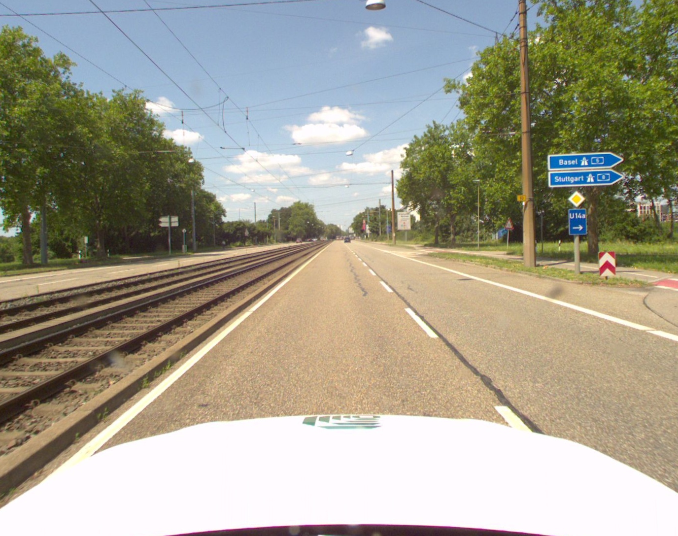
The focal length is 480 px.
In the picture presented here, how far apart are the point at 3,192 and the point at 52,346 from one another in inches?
1140

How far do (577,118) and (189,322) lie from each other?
61.6 feet

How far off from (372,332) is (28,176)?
105 ft

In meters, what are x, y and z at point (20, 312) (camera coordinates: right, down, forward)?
(-7.57, 1.02, 11.37)

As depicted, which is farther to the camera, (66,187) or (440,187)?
(440,187)

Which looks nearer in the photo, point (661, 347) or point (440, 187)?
point (661, 347)

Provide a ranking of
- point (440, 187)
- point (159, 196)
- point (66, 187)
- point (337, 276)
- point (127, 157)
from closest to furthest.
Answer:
point (337, 276), point (66, 187), point (127, 157), point (440, 187), point (159, 196)

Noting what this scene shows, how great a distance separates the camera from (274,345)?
6.89 meters

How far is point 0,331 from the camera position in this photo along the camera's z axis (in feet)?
28.4

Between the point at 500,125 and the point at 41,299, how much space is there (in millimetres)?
22111

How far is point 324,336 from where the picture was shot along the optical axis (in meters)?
7.54

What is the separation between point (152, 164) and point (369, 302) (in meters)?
40.6

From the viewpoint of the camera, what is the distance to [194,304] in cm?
1215

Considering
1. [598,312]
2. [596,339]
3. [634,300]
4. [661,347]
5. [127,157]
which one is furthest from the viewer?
[127,157]

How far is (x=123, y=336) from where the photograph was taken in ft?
27.4

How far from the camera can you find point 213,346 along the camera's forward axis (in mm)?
6794

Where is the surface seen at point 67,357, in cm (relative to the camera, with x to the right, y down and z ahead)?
(-385, 124, 686)

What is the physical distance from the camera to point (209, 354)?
6.34 metres

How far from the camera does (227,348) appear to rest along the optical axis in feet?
21.9

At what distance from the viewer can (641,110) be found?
66.4ft

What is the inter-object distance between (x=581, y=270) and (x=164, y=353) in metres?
16.7

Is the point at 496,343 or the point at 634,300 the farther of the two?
the point at 634,300

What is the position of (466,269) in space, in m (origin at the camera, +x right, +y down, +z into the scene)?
(5.81, 0.01, 21.95)
